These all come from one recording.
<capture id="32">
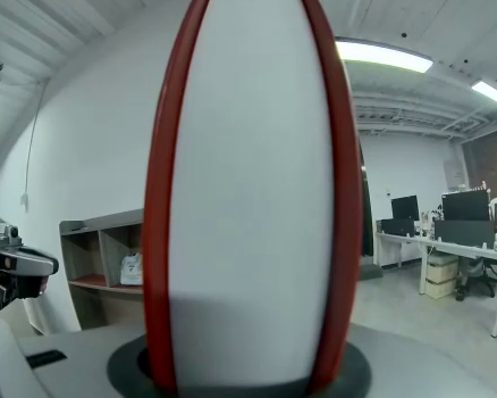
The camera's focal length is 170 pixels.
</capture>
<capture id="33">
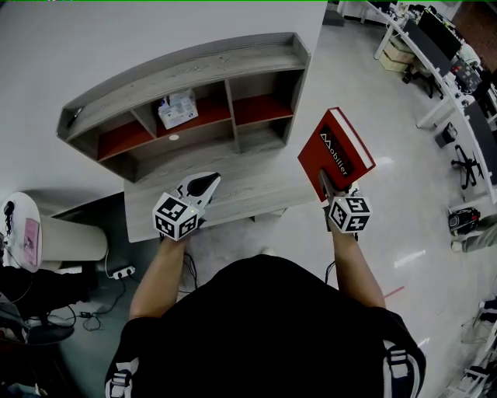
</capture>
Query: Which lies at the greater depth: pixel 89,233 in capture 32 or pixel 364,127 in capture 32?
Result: Looks like pixel 364,127 in capture 32.
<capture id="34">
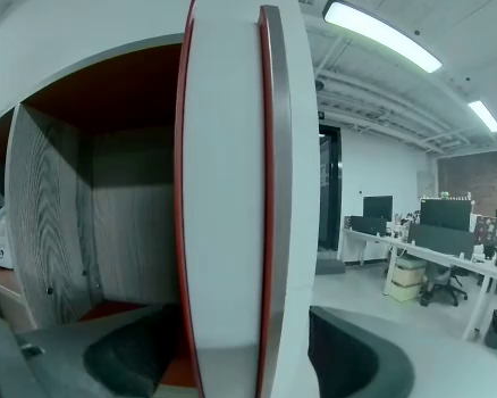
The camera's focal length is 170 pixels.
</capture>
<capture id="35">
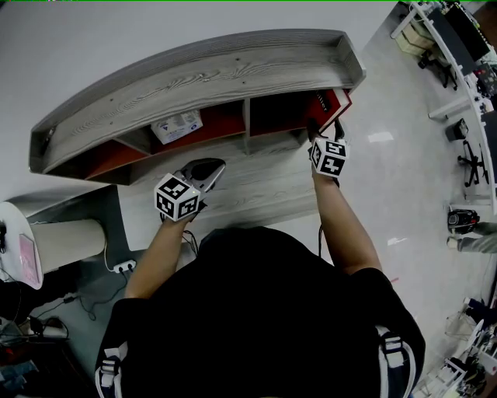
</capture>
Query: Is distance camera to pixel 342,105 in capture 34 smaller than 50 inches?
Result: no
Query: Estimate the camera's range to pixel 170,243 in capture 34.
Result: Pixel 170,243 in capture 34 sits about 7.5 inches away.
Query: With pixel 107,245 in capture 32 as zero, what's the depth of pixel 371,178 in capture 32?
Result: My estimate is 96.1 inches.
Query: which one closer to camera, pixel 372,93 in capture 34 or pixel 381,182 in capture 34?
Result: Pixel 372,93 in capture 34 is in front.
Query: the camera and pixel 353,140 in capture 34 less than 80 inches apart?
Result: no
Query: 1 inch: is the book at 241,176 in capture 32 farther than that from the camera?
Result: yes
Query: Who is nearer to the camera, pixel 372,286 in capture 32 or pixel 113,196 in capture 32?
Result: pixel 113,196 in capture 32
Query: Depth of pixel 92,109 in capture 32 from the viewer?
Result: Maybe 26.4 inches.
